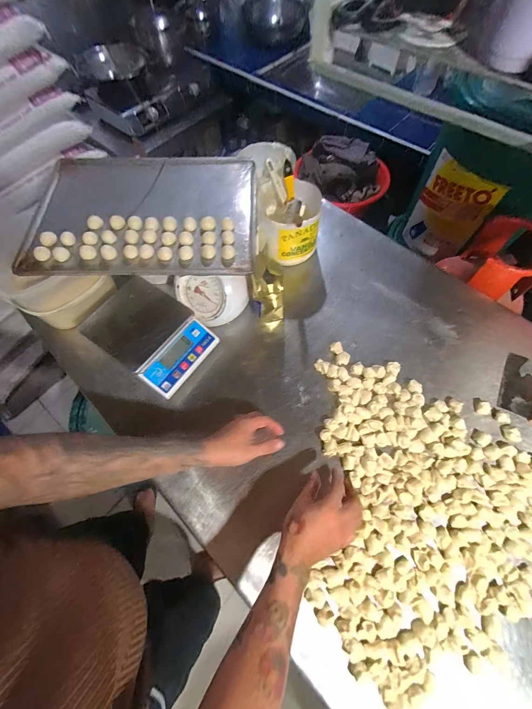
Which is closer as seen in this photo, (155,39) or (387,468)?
(387,468)

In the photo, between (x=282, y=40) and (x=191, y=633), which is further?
(x=282, y=40)

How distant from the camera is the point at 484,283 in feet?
2.504

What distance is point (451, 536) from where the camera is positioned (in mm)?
517

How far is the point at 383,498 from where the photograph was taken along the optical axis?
54.2 centimetres

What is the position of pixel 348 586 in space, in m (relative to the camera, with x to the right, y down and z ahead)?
(0.139, 0.390, 0.492)

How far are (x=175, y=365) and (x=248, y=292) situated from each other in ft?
0.770

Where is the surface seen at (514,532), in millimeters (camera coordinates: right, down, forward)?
(441, 316, 520)

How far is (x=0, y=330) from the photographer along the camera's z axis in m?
1.285

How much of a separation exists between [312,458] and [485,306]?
0.605 meters

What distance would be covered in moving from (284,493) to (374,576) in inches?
7.90

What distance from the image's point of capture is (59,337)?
0.689m

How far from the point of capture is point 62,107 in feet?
4.439

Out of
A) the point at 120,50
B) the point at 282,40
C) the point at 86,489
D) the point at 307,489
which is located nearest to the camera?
the point at 86,489

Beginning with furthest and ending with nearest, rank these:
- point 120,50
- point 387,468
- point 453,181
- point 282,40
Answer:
point 282,40
point 120,50
point 453,181
point 387,468

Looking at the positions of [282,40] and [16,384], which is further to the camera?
[282,40]

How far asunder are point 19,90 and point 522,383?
6.845 feet

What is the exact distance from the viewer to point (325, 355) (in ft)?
2.259

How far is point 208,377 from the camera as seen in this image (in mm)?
671

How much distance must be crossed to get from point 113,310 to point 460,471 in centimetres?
78.8

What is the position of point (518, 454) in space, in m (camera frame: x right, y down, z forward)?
(0.495, 0.197, 0.574)

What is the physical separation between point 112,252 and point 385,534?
0.725 m

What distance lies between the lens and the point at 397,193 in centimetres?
144.1
